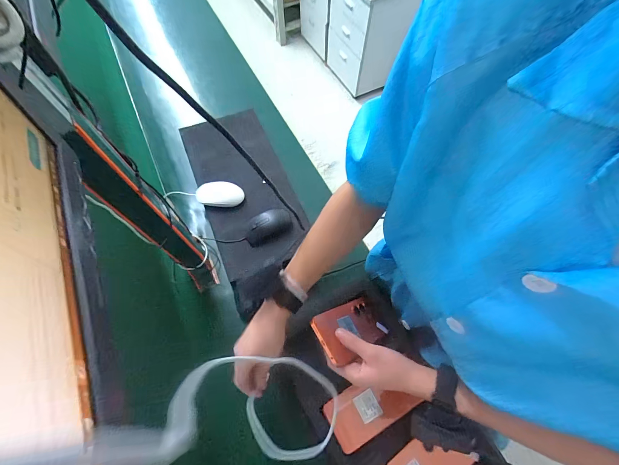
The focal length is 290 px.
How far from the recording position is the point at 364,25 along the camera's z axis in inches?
57.73

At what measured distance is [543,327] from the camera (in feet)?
0.75

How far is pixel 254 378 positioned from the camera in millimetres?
433

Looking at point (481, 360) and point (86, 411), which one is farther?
point (481, 360)

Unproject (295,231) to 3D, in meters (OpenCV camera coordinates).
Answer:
(-0.033, -0.001, 0.662)

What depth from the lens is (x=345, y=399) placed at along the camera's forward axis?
1.586 ft

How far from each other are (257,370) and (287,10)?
2372 millimetres

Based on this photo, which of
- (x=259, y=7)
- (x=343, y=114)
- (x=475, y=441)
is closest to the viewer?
(x=475, y=441)

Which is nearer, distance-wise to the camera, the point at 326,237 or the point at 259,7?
the point at 326,237

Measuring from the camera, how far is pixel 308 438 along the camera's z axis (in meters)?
0.45

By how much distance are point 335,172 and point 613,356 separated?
4.799ft

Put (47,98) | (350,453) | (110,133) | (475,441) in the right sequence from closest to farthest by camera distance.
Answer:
(47,98) < (475,441) < (350,453) < (110,133)

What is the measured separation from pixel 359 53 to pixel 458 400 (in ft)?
5.73

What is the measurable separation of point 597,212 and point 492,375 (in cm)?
18.8

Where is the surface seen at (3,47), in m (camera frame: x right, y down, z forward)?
(-0.197, -0.119, 0.185)

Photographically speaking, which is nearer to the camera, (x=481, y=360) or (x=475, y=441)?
(x=481, y=360)

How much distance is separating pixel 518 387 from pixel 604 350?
87 millimetres

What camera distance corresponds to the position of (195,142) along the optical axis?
0.78m

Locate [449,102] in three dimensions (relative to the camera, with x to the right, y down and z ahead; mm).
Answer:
(110, -101, 225)

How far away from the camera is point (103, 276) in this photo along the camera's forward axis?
0.54 m

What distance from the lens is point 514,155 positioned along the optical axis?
209mm

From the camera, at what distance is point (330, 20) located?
5.468ft

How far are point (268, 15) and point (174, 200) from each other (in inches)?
78.76
